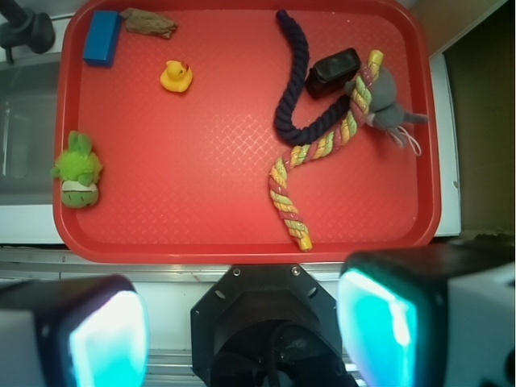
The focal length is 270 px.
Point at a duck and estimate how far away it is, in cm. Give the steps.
Position in the image: (176, 76)
Opposite edges: (170, 91), (183, 63)
Size in the image = √((183 - 170)² + (91 - 63)²) = 31 px
Physical size ≈ 3.3 cm
Distance = focal length × physical size / size in the image = 270 × 3.3 / 31 = 28.7 cm
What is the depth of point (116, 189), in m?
0.28
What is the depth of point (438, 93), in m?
0.31
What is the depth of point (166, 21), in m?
0.28
